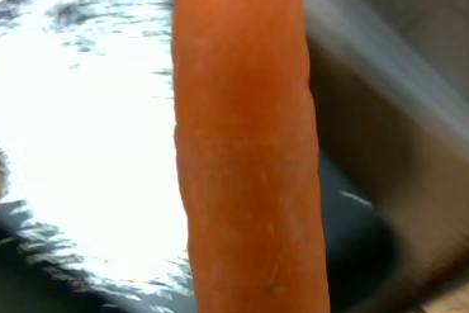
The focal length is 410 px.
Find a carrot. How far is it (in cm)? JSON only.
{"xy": [246, 138], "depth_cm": 7.1}
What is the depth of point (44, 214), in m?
0.221
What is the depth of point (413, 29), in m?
0.176
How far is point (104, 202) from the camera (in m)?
0.216
